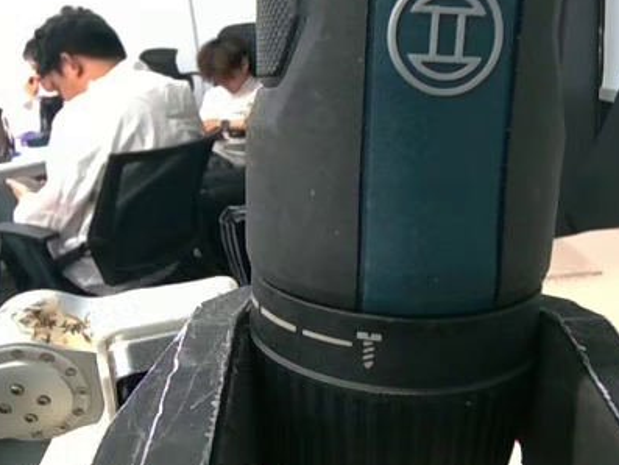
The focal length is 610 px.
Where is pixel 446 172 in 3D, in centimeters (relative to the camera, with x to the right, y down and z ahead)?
(1.5, -0.6, 6.5)

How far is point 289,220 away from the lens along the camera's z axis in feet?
0.230

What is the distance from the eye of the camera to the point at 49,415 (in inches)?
10.71

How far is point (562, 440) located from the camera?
7.1 cm

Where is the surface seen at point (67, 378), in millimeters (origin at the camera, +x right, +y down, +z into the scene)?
(-103, 62, 267)

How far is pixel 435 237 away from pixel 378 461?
0.029 meters

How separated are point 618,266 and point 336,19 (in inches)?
24.23

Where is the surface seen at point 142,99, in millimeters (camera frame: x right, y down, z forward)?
(-414, -334, 1559)

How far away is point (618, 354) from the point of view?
69 mm

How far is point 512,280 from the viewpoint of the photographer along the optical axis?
7.0 centimetres

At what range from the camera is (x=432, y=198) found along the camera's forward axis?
65mm

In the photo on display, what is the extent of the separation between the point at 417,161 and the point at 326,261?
1.5 centimetres

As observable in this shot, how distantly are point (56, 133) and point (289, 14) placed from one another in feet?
5.559

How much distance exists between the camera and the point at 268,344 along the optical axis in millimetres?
76

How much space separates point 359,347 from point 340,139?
0.075 feet

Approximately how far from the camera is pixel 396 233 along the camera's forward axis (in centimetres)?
6.6

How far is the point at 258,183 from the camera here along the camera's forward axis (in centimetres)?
7.4
